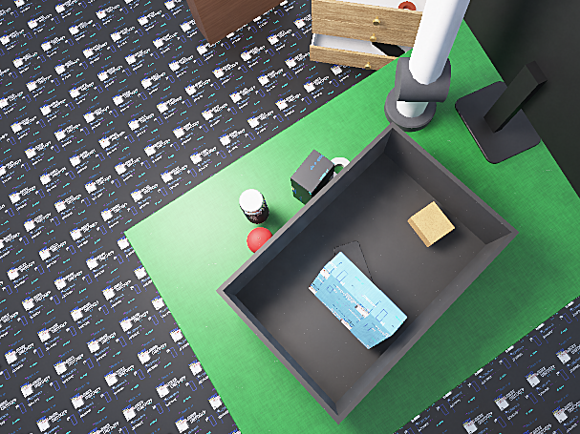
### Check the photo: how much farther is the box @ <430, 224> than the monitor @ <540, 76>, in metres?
approx. 0.17 m

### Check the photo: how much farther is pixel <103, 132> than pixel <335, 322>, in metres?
approx. 1.04 m

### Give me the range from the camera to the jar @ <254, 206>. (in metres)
approx. 1.15 m

